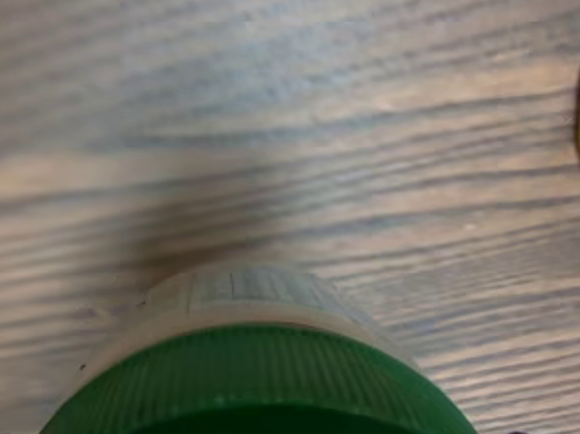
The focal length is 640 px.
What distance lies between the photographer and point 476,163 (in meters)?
0.20

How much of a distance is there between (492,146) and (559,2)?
4.6 cm

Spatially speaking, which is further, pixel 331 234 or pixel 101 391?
pixel 331 234

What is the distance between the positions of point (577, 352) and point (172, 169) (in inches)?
5.47

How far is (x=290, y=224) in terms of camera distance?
19.3 cm

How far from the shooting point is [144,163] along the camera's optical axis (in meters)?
0.19

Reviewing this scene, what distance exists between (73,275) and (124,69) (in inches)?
2.47

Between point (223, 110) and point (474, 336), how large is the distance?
104 millimetres

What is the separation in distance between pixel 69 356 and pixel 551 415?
0.15 meters

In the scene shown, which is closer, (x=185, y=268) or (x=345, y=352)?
(x=345, y=352)

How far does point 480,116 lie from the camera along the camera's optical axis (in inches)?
7.77

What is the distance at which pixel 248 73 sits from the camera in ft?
0.62

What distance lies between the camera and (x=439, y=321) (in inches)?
7.87

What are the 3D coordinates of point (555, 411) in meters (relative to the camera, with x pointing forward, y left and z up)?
(0.206, -0.084, -0.062)

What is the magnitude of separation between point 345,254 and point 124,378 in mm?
127

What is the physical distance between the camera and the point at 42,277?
18.6cm

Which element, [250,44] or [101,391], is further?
[250,44]

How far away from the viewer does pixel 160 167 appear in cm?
18.8

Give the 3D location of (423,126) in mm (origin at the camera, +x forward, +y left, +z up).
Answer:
(196, -39, 27)

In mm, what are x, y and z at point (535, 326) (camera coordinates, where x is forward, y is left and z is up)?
(204, -77, -35)

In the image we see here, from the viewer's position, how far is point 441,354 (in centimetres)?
20.1
